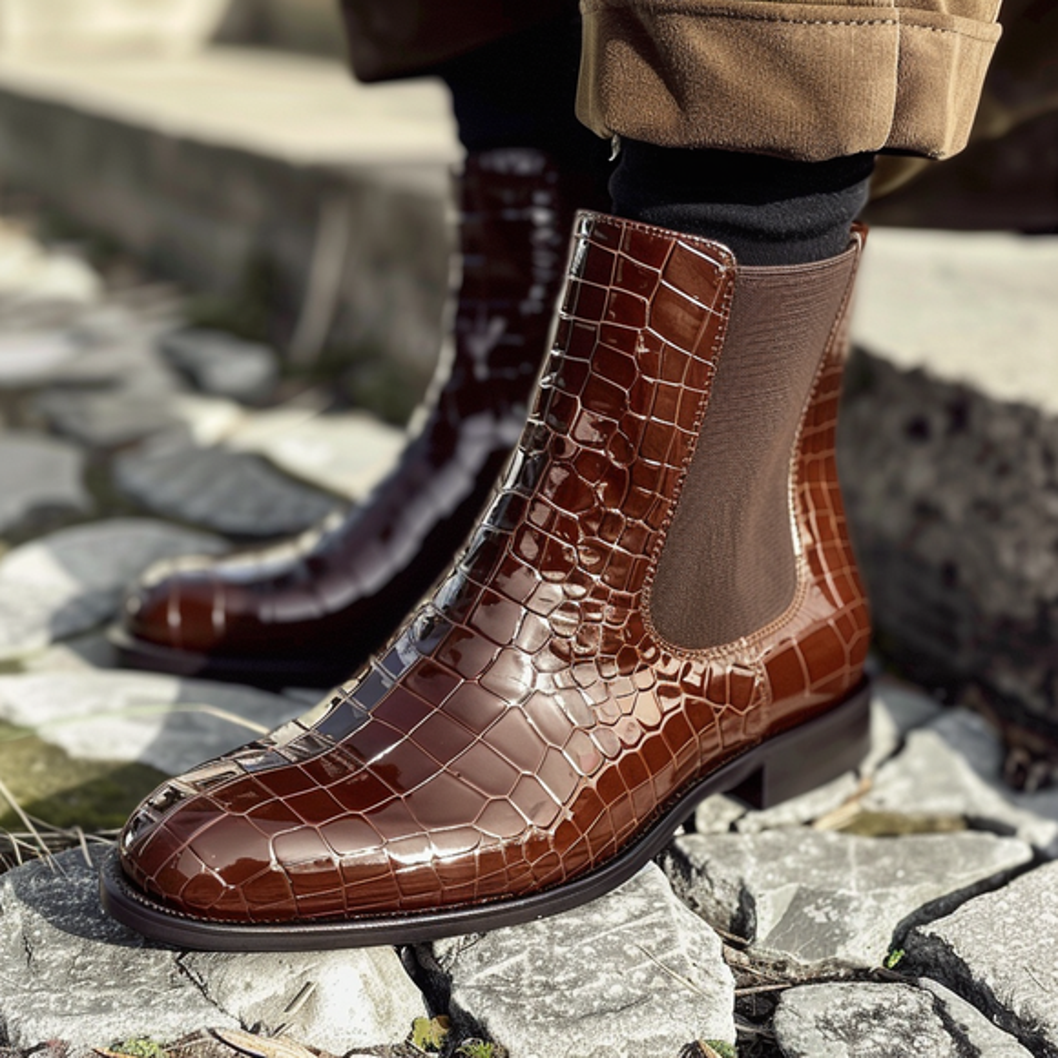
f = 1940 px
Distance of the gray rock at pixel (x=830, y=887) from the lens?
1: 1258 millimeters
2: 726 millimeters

2

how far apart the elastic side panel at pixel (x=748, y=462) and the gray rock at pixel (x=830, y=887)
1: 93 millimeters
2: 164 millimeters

2

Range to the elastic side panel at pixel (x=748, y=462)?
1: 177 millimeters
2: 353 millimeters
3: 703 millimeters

3

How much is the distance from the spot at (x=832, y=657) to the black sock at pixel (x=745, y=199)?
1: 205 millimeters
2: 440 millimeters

1

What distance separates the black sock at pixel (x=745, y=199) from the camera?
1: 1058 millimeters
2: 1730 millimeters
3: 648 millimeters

3

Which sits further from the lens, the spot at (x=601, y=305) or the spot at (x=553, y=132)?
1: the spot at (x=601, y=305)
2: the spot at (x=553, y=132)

2

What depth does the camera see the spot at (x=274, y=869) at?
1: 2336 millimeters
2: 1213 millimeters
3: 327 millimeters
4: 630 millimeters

4

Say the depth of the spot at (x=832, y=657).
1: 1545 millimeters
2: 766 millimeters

2

